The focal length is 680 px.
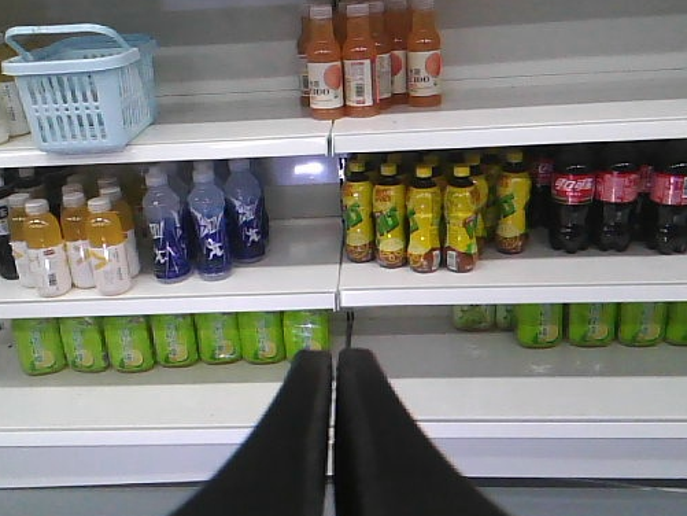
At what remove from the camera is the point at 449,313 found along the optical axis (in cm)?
145.6

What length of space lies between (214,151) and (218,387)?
0.50 m

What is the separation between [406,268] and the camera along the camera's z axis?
1.20m

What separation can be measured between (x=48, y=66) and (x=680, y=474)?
4.444ft

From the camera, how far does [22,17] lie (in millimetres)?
1430

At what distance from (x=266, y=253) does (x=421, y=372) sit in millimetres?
380

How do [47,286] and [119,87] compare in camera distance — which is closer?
[119,87]

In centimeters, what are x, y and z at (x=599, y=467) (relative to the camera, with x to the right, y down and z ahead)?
(46.8, 38.3, 127.0)

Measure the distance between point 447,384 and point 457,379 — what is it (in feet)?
0.08

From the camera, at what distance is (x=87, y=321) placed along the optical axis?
1306 mm

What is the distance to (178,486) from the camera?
1.32 metres

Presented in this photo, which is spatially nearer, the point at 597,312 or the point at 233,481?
the point at 233,481

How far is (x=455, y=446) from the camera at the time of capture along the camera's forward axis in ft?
4.05

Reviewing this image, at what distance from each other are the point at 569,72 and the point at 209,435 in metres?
0.96

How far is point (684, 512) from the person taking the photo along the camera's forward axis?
1.29 meters

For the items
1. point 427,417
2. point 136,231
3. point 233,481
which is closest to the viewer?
point 233,481

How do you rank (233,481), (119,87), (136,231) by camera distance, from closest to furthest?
1. (233,481)
2. (119,87)
3. (136,231)

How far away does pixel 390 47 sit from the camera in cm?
111.4

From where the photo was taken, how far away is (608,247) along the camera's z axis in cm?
119.2

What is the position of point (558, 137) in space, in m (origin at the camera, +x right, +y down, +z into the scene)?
(0.318, -0.178, 1.004)

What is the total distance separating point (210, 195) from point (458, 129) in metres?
0.44

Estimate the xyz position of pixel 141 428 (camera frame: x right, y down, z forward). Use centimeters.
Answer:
(-36.5, 30.9, 123.8)

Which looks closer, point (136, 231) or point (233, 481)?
point (233, 481)
